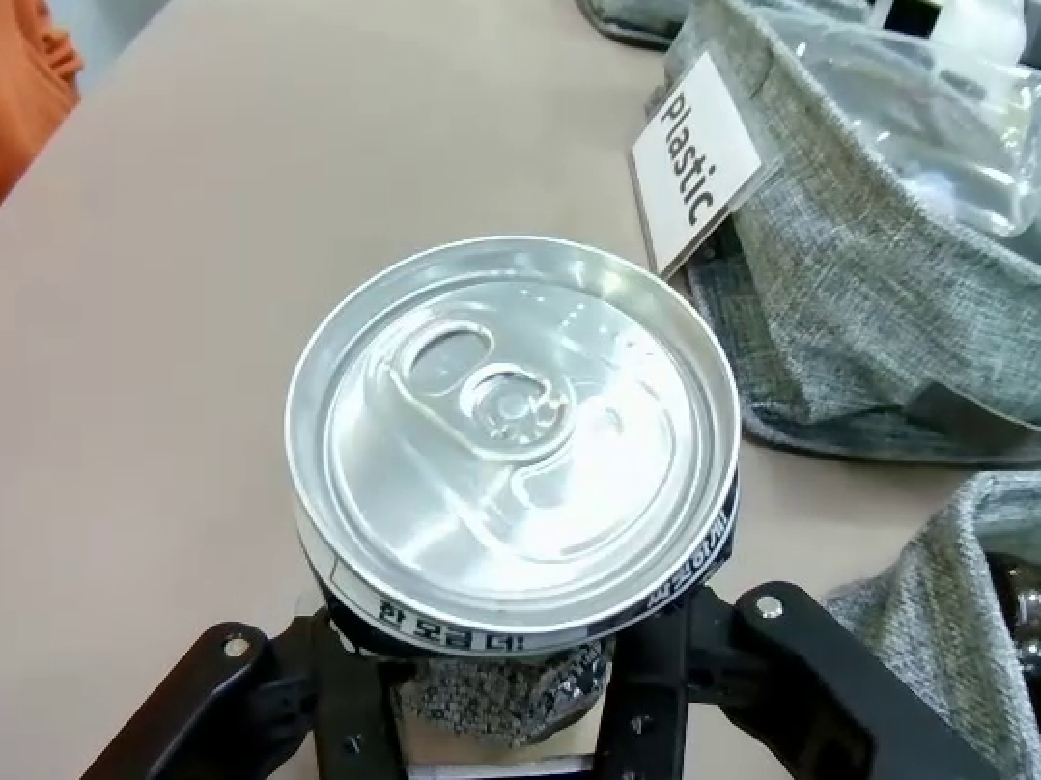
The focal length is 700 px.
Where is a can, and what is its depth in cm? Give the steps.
Location: (514, 408)
Edges: (286, 447), (736, 447)
Span in the image = 736 - 286 = 450 px
Physical span ≈ 5.6 cm
Depth = focal length * physical span / span in the image = 700 * 5.6 / 450 = 8.7 cm
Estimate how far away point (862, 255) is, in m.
0.209
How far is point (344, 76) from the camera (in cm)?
40.0
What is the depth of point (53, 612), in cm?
17.3
